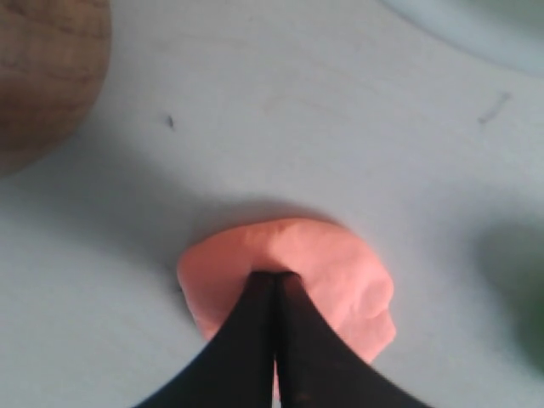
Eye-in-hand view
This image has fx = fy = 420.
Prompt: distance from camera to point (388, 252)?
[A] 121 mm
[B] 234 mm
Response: [A] 121 mm

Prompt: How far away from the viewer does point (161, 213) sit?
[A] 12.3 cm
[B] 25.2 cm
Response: [A] 12.3 cm

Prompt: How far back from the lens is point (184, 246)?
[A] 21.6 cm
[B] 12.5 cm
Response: [B] 12.5 cm

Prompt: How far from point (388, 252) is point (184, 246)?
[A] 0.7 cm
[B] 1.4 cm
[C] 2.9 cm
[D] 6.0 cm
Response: [D] 6.0 cm

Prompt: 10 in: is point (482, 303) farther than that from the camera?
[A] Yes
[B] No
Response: [B] No

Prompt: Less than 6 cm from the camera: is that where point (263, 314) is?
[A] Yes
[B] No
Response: [B] No

